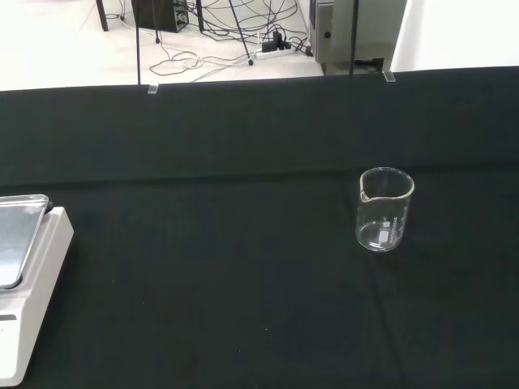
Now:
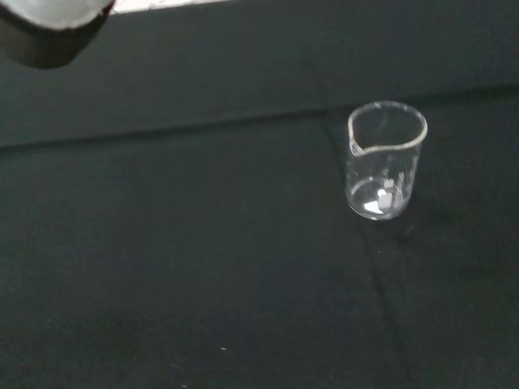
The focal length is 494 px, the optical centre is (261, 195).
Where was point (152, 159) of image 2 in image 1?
[211, 198]
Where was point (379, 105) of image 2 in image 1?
[382, 169]
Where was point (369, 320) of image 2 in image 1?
[368, 319]
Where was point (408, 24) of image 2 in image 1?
[407, 111]
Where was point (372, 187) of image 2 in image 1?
[375, 227]
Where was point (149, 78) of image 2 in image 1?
[207, 138]
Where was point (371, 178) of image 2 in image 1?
[374, 222]
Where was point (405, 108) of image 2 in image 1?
[400, 172]
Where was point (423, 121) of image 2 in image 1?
[411, 182]
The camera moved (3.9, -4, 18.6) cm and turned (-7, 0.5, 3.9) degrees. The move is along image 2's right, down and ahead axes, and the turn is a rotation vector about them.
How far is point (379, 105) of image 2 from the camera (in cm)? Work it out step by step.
In image 1: (382, 169)
Lens distortion: small
Without the rotation = (382, 169) rotated by (7, -0.5, -3.9) degrees = (375, 100)
Parallax in y = 100 - 105 = -5 px, too small to triangulate
Depth by eye ~ 47.0 cm
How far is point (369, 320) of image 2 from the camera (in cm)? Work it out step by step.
In image 1: (368, 319)
Lens distortion: small
Without the rotation = (368, 319) rotated by (7, -0.5, -3.9) degrees = (367, 249)
Parallax in y = 249 - 320 = -71 px
Pixels from centre = 249 - 195 = 54 px
Depth = (focal length * move down - pixels from centre * move ahead) / parallax = (494 * (-4) - 54 * 18.6) / (-71) = (-1976 - 1004.4) / (-71) = -2980.4 / (-71) = 42.0 cm
